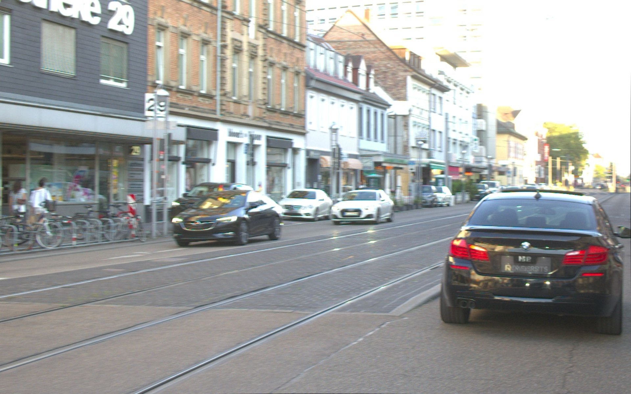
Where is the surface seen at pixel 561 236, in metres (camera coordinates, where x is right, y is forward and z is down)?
(2.35, 10.69, 0.41)

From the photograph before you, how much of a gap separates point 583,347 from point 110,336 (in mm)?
4617

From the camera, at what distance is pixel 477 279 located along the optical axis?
35.6 ft

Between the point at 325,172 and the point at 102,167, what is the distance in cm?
2627

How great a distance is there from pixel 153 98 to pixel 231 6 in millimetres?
9108

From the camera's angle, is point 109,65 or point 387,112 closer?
point 109,65

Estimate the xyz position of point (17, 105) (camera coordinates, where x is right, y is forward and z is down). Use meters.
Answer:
(-7.75, 29.51, -2.27)

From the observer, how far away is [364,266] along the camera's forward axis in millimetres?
20646

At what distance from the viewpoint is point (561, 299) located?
10.6m

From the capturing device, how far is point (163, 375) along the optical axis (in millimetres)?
8856

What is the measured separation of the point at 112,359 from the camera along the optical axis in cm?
947

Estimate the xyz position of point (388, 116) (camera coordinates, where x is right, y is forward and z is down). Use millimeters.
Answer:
(5303, 79830, -5398)

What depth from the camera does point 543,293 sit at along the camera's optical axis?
1060cm

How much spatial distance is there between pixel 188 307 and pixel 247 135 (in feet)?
123

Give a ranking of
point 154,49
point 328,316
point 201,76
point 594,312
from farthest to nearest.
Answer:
point 201,76 > point 154,49 > point 328,316 > point 594,312

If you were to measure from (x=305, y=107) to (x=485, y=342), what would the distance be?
165ft

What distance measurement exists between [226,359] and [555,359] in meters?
2.98

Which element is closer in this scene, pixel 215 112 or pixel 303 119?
pixel 215 112

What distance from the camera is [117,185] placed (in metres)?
39.1

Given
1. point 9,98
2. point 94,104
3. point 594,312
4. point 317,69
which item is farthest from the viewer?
point 317,69

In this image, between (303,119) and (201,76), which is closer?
(201,76)

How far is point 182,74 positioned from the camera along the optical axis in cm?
4412

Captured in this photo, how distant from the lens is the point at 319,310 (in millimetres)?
13439
